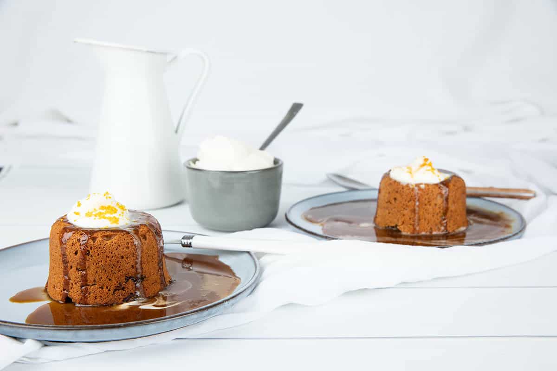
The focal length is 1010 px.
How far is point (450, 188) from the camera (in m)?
0.858
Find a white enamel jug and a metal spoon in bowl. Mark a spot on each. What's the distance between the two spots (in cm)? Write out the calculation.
White enamel jug: at (140, 127), depth ≈ 94.2 cm
Metal spoon in bowl: at (282, 124), depth ≈ 96.2 cm
Offset in the image plane ≈ 13.2 cm
Depth offset = 96.2 - 94.2 = 2.0 cm
Distance = √(offset in the image plane² + depth offset²) = √(13.2² + 2.0²) = 13.4 cm
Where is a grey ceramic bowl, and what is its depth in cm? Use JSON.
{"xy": [234, 197], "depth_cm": 86.8}
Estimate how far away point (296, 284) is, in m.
0.730
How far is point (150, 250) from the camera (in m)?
0.714
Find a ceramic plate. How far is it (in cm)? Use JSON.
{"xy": [362, 211], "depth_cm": 91.9}
